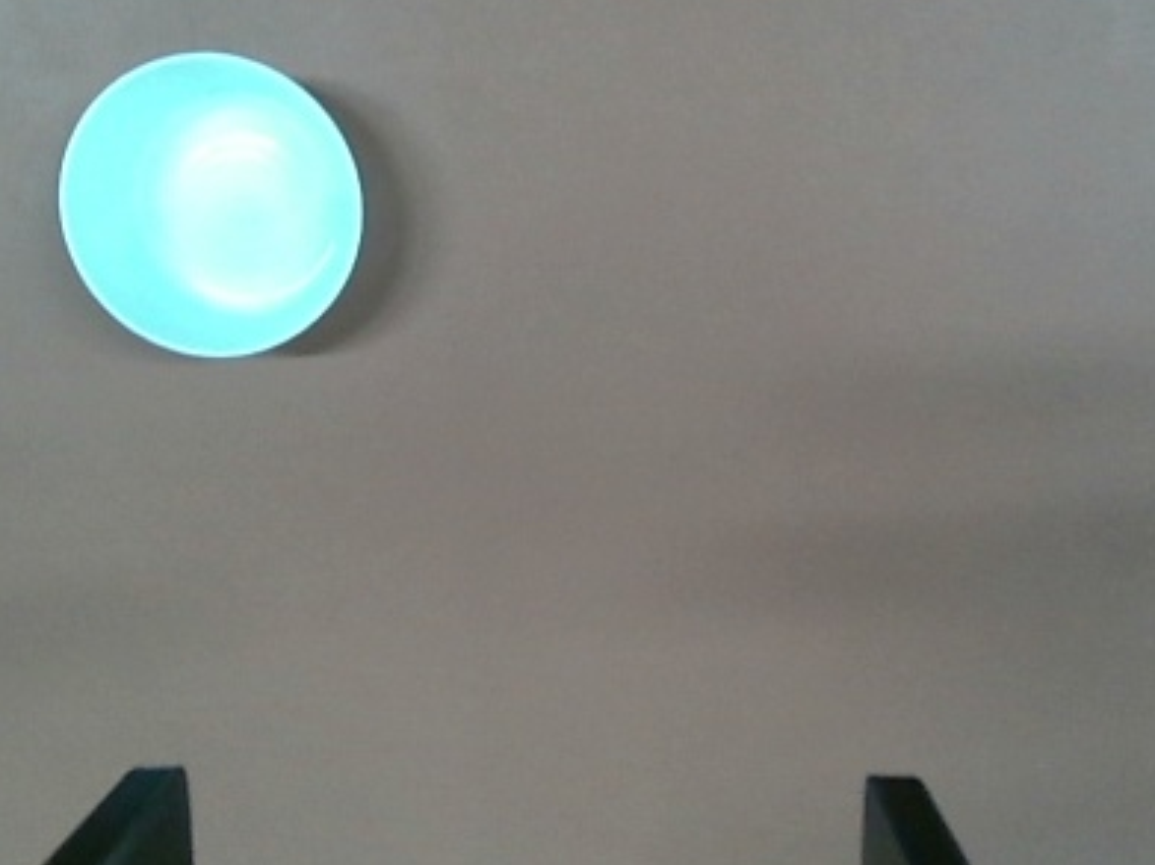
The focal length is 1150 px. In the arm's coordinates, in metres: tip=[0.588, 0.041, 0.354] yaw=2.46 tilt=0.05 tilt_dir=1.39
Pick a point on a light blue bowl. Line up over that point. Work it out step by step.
Light blue bowl: pixel (208, 175)
Where the gripper would land: (563, 395)
Offset right in the image ≈ -0.151 m
Offset up in the image ≈ 0.099 m
Image right, in the arm's axes = (cos(yaw), sin(yaw)) = (cos(2.46), sin(2.46)) = (-0.777, 0.630)
Image up, in the arm's axes = (-sin(yaw), cos(yaw)) = (-0.630, -0.777)
Move = offset right × image right + offset up × image up = -0.151 × (-0.777, 0.630) + 0.099 × (-0.630, -0.777) = (0.055, -0.172) m
New position = tip + move = (0.588, 0.041) + (0.055, -0.172) = (0.643, -0.131) m
Length of the move = √(0.055² + (-0.172)²) = 0.181 m
Lined up before the move (within 0.02 m)? 0.181 ≥ 0.02, so no
